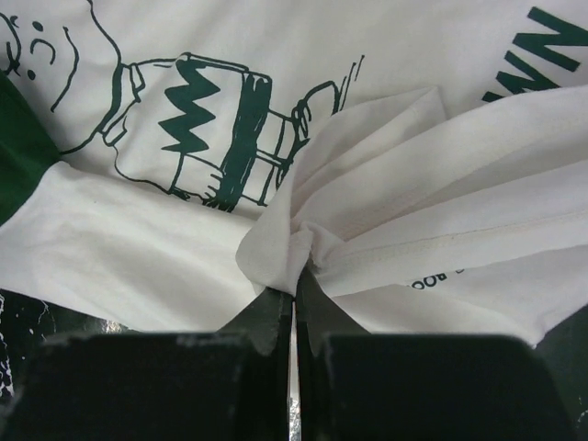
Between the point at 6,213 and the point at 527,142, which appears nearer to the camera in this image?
the point at 527,142

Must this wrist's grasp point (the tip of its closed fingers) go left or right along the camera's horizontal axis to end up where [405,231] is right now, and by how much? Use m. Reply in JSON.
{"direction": "right", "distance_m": 0.048}

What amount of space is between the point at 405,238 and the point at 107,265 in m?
0.166

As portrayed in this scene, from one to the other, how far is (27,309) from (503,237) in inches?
12.01

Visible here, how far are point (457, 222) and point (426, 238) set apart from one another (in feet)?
0.047

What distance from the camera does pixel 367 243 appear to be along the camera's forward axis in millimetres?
154

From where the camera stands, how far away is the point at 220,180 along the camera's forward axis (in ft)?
0.625

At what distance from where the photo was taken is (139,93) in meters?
0.183

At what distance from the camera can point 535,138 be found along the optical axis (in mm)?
145

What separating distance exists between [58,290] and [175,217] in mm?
97

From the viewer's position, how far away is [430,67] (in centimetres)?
15.4

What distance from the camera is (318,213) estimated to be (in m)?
0.155

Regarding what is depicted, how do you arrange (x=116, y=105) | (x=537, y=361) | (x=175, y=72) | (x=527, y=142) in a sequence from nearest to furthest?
(x=537, y=361) → (x=527, y=142) → (x=175, y=72) → (x=116, y=105)

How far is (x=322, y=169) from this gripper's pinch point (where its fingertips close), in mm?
47

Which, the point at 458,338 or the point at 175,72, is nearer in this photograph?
the point at 458,338

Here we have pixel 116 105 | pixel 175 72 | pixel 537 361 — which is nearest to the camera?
pixel 537 361

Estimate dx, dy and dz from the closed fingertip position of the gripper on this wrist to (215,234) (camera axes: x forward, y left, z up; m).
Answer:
(0.045, 0.042, 0.014)

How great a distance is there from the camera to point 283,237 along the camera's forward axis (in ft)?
0.435

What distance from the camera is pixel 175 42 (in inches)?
6.77

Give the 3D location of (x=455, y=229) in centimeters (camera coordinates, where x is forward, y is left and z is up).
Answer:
(15.2, -6.7, -0.2)

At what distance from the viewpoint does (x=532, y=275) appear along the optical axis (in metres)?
0.165

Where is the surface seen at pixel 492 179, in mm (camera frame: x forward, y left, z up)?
(155, -85, 19)

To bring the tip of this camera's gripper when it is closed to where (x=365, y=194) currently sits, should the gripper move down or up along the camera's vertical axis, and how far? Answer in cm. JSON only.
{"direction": "up", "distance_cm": 3.3}

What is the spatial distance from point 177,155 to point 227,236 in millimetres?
50

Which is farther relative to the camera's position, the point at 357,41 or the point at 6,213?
the point at 6,213

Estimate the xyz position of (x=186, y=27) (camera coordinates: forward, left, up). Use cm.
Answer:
(16.9, 5.3, 9.3)

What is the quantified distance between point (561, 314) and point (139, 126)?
8.98 inches
